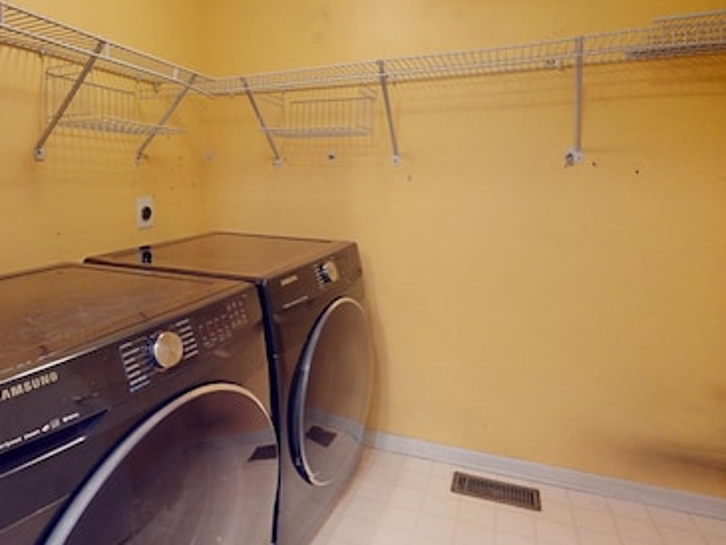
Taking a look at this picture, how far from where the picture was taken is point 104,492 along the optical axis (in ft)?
2.33

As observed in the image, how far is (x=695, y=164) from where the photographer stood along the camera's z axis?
5.97 feet

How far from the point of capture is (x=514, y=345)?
6.71 ft

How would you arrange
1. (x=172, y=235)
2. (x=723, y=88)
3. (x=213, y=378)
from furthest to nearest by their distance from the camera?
1. (x=172, y=235)
2. (x=723, y=88)
3. (x=213, y=378)

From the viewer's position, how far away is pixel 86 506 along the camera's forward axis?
682mm

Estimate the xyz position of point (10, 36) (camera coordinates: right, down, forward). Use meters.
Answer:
(-0.99, -0.66, 1.37)

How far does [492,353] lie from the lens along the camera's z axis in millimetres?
2075

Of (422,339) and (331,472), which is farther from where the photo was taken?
(422,339)

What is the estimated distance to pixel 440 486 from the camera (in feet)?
6.51

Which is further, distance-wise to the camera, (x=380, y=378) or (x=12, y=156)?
(x=380, y=378)

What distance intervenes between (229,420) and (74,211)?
3.56ft

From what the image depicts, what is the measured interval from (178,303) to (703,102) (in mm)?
1779

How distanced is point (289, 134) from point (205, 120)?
1.49 ft

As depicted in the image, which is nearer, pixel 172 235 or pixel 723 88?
pixel 723 88

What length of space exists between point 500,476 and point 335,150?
4.90 feet

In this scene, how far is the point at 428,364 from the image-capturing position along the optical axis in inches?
85.0

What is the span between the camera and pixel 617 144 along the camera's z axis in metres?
1.88

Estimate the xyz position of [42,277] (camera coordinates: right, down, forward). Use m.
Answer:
(-0.87, 0.01, 1.31)

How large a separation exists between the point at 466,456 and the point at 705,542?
2.58 feet

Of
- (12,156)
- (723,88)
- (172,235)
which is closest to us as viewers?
(12,156)

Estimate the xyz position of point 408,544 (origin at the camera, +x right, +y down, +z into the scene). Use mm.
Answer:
(140, 880, 1651)

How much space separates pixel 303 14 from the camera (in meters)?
2.22

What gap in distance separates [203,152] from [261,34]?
1.89ft
